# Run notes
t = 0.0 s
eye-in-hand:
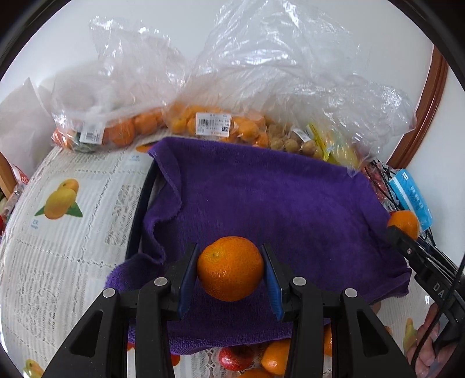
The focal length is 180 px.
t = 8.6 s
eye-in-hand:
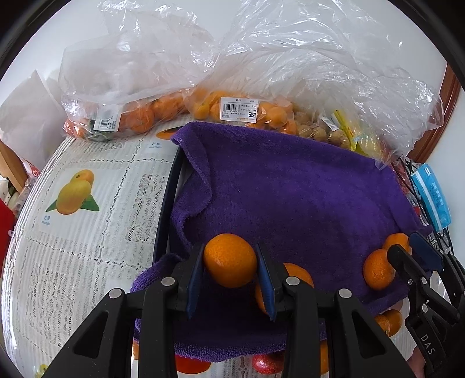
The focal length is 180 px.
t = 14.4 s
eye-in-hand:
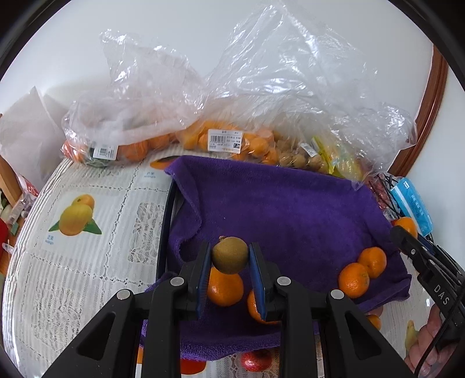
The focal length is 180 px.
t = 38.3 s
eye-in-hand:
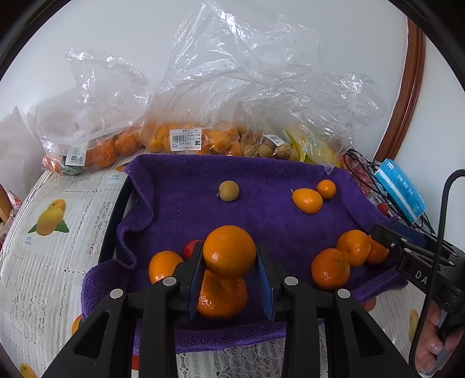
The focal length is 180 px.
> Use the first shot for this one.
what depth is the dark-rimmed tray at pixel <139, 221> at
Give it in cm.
13.2
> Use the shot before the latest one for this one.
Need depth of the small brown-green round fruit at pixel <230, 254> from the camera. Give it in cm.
10.6
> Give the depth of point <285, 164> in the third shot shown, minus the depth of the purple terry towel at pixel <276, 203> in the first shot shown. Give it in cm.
8.2
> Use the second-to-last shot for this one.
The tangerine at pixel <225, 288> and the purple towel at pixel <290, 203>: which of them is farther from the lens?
purple towel
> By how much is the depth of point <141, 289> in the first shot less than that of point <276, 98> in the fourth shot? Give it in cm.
15.3
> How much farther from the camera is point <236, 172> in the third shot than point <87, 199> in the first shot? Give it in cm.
7.1
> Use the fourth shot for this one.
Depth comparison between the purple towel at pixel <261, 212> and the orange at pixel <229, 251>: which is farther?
purple towel
